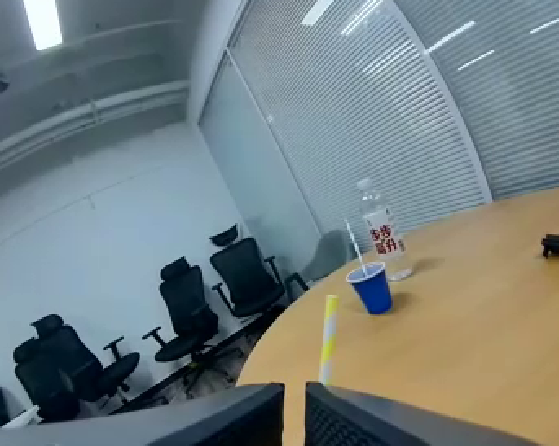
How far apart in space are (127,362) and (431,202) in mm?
2545

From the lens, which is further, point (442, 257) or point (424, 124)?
point (424, 124)

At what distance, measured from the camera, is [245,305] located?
87.03 inches

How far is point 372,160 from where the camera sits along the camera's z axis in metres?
1.18

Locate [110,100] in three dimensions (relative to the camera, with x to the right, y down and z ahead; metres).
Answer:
(-1.605, -1.216, 2.050)

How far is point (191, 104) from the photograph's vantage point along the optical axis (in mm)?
2645

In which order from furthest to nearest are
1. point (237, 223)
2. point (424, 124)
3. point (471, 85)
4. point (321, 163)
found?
point (237, 223) > point (321, 163) > point (424, 124) > point (471, 85)

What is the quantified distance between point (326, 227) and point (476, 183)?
99.2 centimetres

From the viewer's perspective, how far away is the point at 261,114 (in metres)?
1.76

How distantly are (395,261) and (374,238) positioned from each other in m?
0.07

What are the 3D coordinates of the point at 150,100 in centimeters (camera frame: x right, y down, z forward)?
(-134.3, -131.8, 237.9)

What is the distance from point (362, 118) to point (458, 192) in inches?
22.22

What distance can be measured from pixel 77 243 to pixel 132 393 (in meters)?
1.65

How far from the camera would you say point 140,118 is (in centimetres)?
267.0

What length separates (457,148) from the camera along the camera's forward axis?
2.712 ft

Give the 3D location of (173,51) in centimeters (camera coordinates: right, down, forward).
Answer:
(-118.2, -194.6, 244.9)

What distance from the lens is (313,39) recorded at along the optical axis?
3.813 feet

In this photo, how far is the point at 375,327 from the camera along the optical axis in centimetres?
35.6

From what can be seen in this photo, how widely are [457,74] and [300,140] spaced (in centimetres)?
96.8

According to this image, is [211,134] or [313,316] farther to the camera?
[211,134]

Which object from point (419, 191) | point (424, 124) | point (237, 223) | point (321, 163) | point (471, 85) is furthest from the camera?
point (237, 223)

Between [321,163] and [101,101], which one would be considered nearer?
[321,163]

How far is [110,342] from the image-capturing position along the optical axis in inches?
80.73
